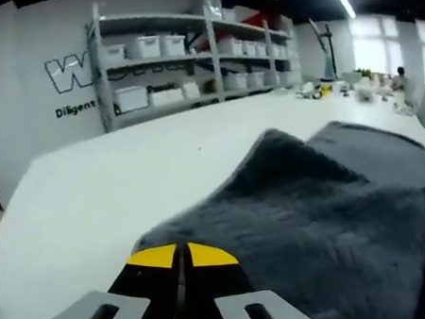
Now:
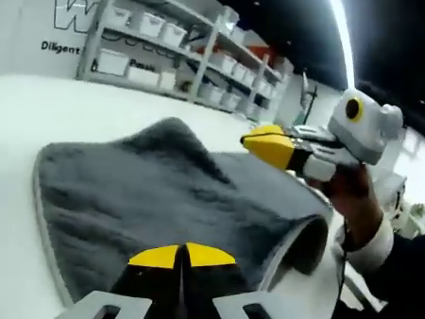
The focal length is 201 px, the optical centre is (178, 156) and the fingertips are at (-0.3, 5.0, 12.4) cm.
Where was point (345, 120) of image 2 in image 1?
out of view
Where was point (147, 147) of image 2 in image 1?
[259, 183]
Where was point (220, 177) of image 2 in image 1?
[350, 177]
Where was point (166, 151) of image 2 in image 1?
[283, 177]
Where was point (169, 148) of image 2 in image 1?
[285, 171]
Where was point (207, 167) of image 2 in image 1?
[334, 172]
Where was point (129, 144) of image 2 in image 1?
[234, 189]
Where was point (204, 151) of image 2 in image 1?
[321, 153]
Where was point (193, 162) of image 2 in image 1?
[317, 175]
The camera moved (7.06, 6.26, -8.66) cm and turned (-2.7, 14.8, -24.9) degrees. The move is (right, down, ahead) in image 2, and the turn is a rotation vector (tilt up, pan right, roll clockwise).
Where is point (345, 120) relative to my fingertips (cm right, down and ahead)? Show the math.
Match in image 1: out of view, so can't triangulate
Estimated depth ≈ 16.2 cm
Right of the camera ≈ 18.4 cm
Down from the camera ≈ -4.0 cm
Offset = (right, down, depth) − fingertips = (18.4, -4.0, 16.2) − (-0.3, 5.0, 12.4) = (18.7, -9.0, 3.8) cm
Is that point where the fingertips would close? no
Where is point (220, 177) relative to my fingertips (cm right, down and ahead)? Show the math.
Match in image 1: (350, 177)
Lens distortion: too large to triangulate
Estimated depth ≈ 32.3 cm
Right of the camera ≈ 6.9 cm
Down from the camera ≈ 3.5 cm
Offset = (right, down, depth) − fingertips = (6.9, 3.5, 32.3) − (-0.3, 5.0, 12.4) = (7.2, -1.5, 19.9) cm
Is that point where the fingertips would close? no
